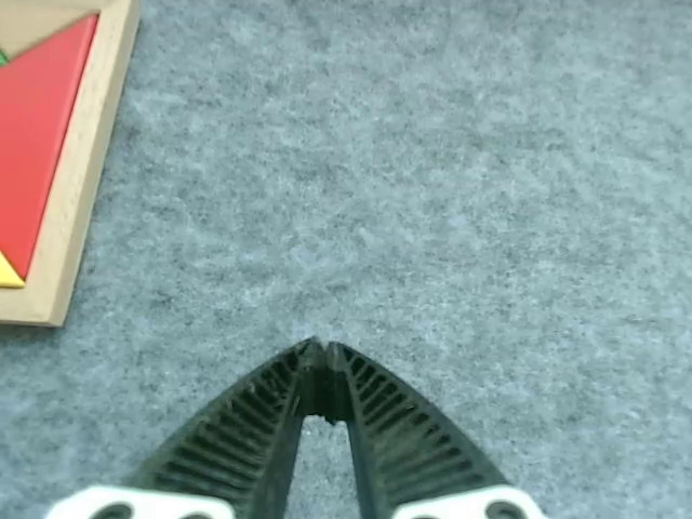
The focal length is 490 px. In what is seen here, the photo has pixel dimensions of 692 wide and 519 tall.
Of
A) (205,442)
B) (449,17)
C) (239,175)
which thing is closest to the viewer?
(205,442)

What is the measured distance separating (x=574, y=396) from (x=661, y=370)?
0.029 meters

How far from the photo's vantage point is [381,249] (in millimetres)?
159

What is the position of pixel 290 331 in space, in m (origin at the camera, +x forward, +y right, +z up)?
(0.149, -0.021, -0.022)

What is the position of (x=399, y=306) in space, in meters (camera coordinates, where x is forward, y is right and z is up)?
(0.153, 0.013, -0.015)

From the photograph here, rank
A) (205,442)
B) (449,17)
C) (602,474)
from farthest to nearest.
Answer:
(449,17) → (602,474) → (205,442)

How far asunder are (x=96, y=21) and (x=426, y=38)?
0.118m

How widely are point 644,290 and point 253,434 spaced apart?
0.437 feet

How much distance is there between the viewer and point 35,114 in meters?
0.157

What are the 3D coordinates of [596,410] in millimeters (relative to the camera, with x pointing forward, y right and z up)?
(146, 71, -45)

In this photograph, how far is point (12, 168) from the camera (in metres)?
0.151

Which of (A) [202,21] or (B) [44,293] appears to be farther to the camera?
(A) [202,21]

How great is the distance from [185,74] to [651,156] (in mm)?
170

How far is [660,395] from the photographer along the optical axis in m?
0.148

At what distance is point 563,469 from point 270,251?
10.9 cm

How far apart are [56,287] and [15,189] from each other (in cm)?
3.5

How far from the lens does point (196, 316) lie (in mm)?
150

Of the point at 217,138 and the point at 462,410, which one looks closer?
the point at 462,410

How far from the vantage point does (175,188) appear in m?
0.162

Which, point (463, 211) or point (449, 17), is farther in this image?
point (449, 17)

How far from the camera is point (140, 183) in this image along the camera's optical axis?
0.533 ft

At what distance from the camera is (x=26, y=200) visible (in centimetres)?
14.8

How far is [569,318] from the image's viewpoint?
0.155 meters
